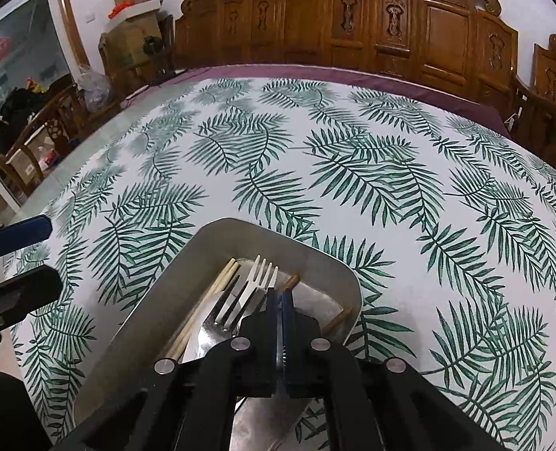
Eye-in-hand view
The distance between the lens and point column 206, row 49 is 1268 millimeters.
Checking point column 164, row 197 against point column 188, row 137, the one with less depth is point column 164, row 197.
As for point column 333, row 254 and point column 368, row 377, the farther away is point column 333, row 254.
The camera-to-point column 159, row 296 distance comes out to 150 millimeters.
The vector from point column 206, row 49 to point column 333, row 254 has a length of 1708 millimeters.
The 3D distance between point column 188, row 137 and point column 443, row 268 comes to 419 millimeters.
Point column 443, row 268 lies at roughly 180 millimeters from the camera.
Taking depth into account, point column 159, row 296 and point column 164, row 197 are 175 millimeters apart.
